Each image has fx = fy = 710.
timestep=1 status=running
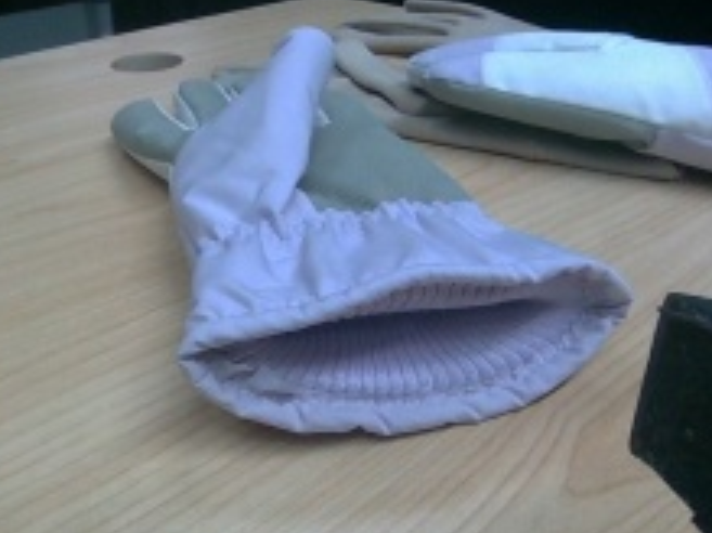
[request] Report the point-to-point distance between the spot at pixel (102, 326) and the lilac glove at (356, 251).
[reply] roughly 8.7 cm
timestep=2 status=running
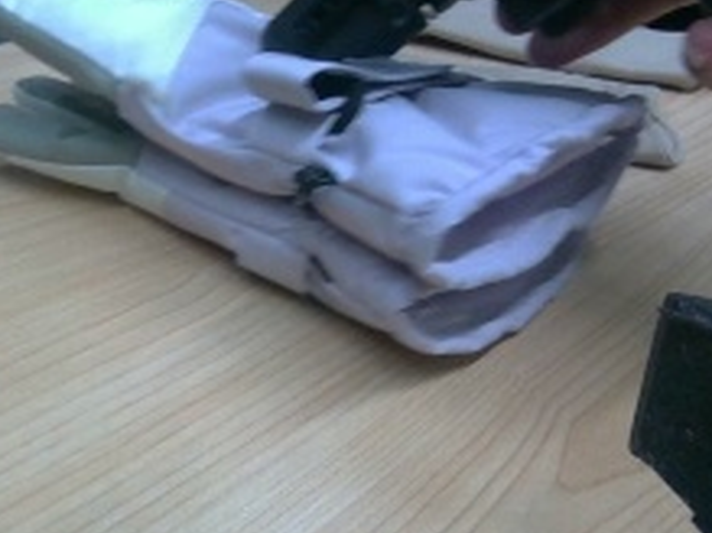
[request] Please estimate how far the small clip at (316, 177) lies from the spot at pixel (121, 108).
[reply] roughly 8.5 cm
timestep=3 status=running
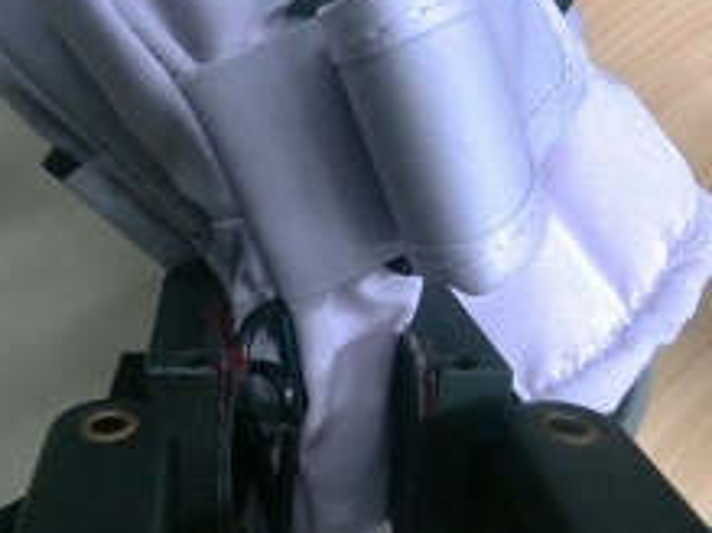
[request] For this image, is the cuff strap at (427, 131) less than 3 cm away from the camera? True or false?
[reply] false
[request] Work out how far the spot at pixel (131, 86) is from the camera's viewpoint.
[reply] roughly 7.7 cm
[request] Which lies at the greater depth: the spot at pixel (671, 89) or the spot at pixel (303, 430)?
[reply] the spot at pixel (671, 89)
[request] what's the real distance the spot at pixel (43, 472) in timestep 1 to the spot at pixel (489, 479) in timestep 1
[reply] roughly 10.8 cm
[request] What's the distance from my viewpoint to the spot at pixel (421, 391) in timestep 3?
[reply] roughly 8.0 cm
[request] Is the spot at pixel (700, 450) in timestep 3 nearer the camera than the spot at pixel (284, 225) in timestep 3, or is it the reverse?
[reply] the spot at pixel (284, 225) in timestep 3
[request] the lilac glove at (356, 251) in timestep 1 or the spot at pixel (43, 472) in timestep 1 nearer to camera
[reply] the spot at pixel (43, 472) in timestep 1
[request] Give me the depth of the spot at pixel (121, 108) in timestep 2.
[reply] roughly 24.0 cm
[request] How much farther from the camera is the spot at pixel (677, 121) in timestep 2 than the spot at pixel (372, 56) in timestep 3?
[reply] 30.1 cm
